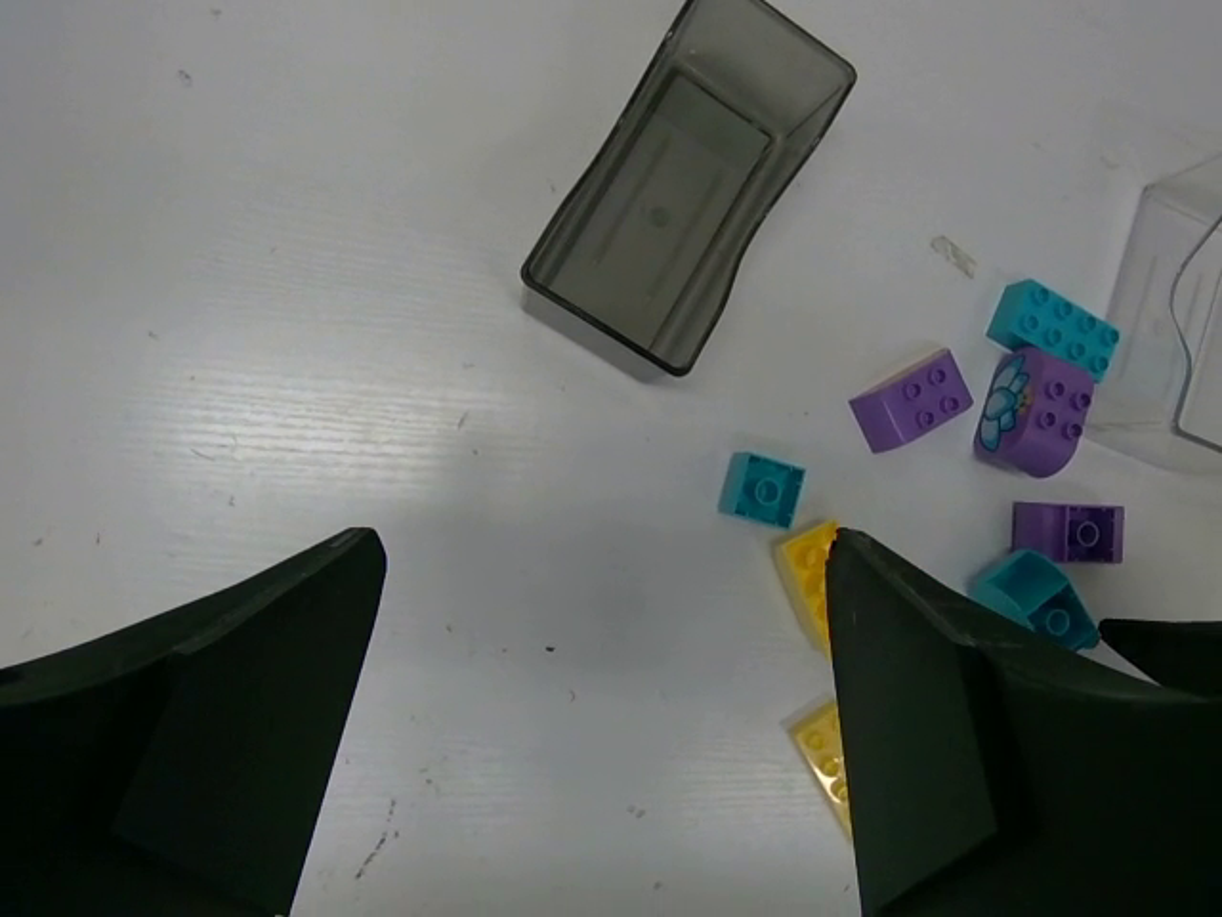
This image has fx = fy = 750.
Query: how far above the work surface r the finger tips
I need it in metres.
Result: 0.214 m
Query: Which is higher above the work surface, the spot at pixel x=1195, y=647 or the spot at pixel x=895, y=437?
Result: the spot at pixel x=1195, y=647
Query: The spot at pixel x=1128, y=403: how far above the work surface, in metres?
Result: 0.000 m
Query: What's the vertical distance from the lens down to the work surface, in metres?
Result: 0.362 m
